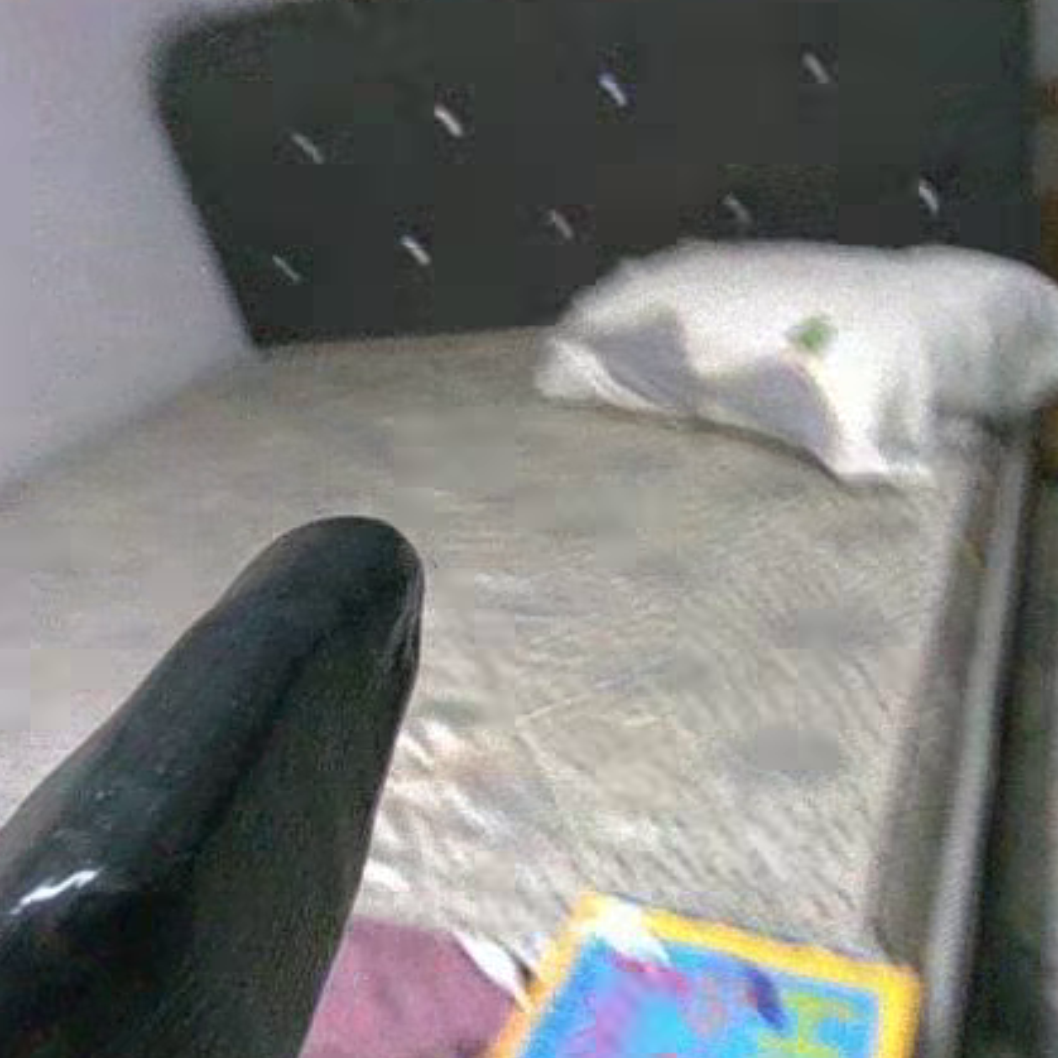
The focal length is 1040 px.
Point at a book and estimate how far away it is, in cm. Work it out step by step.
Position in the image: (693, 1049)
Opposite edges: (516, 1015), (915, 1015)
Apparent size = 915 - 516 = 399 px
Actual size: about 19.2 cm
Depth = focal length * actual size / apparent size = 1040 * 19.2 / 399 = 50.0 cm
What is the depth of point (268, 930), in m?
0.070
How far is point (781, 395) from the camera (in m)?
1.034
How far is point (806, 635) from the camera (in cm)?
78.4
